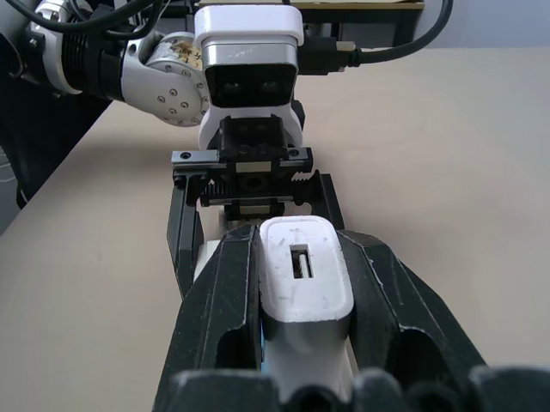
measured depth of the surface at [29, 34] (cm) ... 23.5
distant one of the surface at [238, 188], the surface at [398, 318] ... surface at [238, 188]
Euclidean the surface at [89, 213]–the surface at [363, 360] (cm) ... 23.3
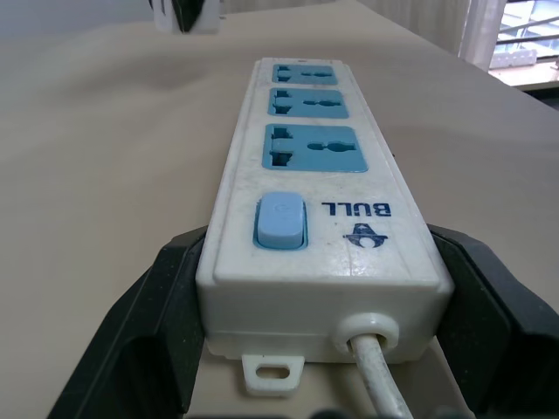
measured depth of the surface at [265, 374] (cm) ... 9.0
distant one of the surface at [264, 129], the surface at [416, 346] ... surface at [264, 129]
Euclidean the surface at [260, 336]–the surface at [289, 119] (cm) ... 8.8
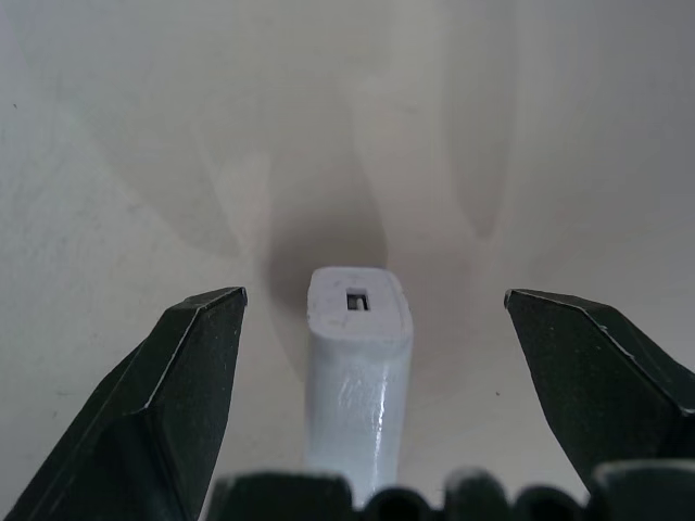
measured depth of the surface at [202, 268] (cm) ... 12.1
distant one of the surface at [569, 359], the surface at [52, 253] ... surface at [52, 253]
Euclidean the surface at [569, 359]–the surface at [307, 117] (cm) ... 8.0
